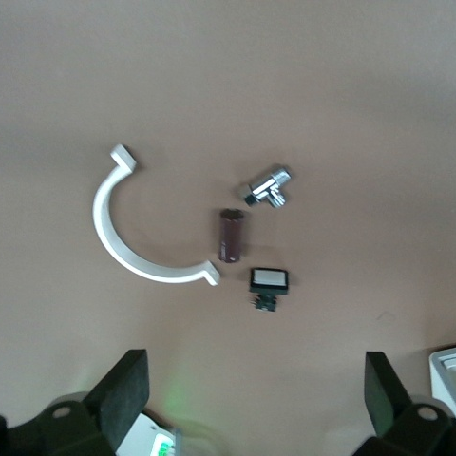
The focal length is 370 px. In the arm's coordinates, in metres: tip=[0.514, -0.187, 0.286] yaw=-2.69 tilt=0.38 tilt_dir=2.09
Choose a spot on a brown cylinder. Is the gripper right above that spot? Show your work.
Brown cylinder: pixel (231, 236)
Spot straight below the gripper: (262, 172)
Gap right in the picture: about -0.040 m
Gap up in the picture: about -0.071 m
Picture right, in the arm's axes = (cos(yaw), sin(yaw)) = (cos(-2.69), sin(-2.69)) = (-0.900, -0.436)
Picture up, in the arm's axes = (-sin(yaw), cos(yaw)) = (0.436, -0.900)
Move = gap right * picture right + gap up * picture up = -0.040 * (-0.900, -0.436) + (-0.071) * (0.436, -0.900) = (0.005, 0.081) m
Target = tip + move = (0.514, -0.187) + (0.005, 0.081) = (0.519, -0.106) m
Length of the move = sqrt(0.005^2 + 0.081^2) = 0.081 m
Lined up (within 0.02 m)? 0.081 >= 0.02, so no
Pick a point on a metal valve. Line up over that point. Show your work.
Metal valve: pixel (268, 186)
Spot straight below the gripper: (262, 172)
Gap right in the picture: about 0.007 m
Gap up in the picture: about -0.011 m
Picture right, in the arm's axes = (cos(yaw), sin(yaw)) = (cos(-2.69), sin(-2.69)) = (-0.900, -0.436)
Picture up, in the arm's axes = (-sin(yaw), cos(yaw)) = (0.436, -0.900)
Move = gap right * picture right + gap up * picture up = 0.007 * (-0.900, -0.436) + (-0.011) * (0.436, -0.900) = (-0.011, 0.007) m
Target = tip + move = (0.514, -0.187) + (-0.011, 0.007) = (0.503, -0.180) m
Length of the move = sqrt((-0.011)^2 + 0.007^2) = 0.013 m
Lined up already (within 0.02 m)? 0.013 < 0.02, so yes
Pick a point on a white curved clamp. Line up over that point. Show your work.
White curved clamp: pixel (122, 254)
Spot straight below the gripper: (262, 172)
Gap right in the picture: about -0.179 m
Gap up in the picture: about -0.096 m
Picture right, in the arm's axes = (cos(yaw), sin(yaw)) = (cos(-2.69), sin(-2.69)) = (-0.900, -0.436)
Picture up, in the arm's axes = (-sin(yaw), cos(yaw)) = (0.436, -0.900)
Move = gap right * picture right + gap up * picture up = -0.179 * (-0.900, -0.436) + (-0.096) * (0.436, -0.900) = (0.119, 0.164) m
Target = tip + move = (0.514, -0.187) + (0.119, 0.164) = (0.633, -0.023) m
Length of the move = sqrt(0.119^2 + 0.164^2) = 0.203 m
Lined up already (within 0.02 m)? 0.203 >= 0.02, so no
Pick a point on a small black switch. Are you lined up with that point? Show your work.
Small black switch: pixel (268, 282)
Spot straight below the gripper: (262, 172)
Gap right in the picture: about 0.002 m
Gap up in the picture: about -0.138 m
Picture right, in the arm's axes = (cos(yaw), sin(yaw)) = (cos(-2.69), sin(-2.69)) = (-0.900, -0.436)
Picture up, in the arm's axes = (-sin(yaw), cos(yaw)) = (0.436, -0.900)
Move = gap right * picture right + gap up * picture up = 0.002 * (-0.900, -0.436) + (-0.138) * (0.436, -0.900) = (-0.062, 0.123) m
Target = tip + move = (0.514, -0.187) + (-0.062, 0.123) = (0.452, -0.064) m
Length of the move = sqrt((-0.062)^2 + 0.123^2) = 0.138 m
Lined up (within 0.02 m)? 0.138 >= 0.02, so no
